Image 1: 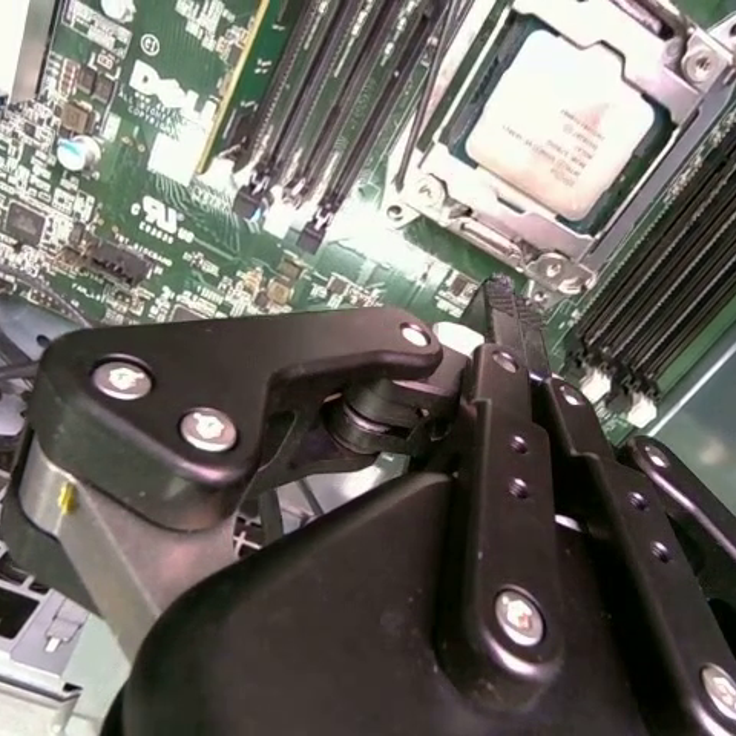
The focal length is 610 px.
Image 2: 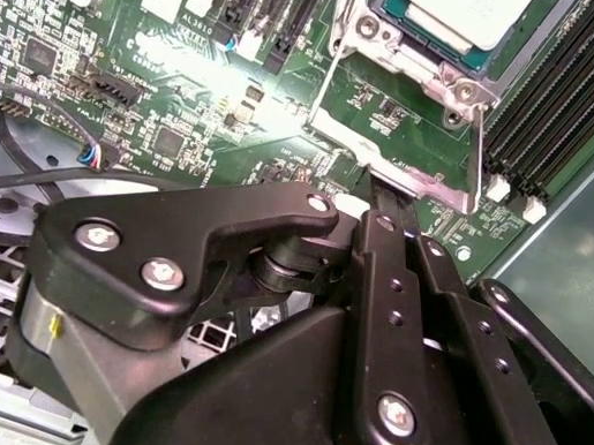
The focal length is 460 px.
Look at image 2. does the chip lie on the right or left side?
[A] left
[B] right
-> [A]
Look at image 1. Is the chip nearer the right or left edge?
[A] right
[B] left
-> [A]
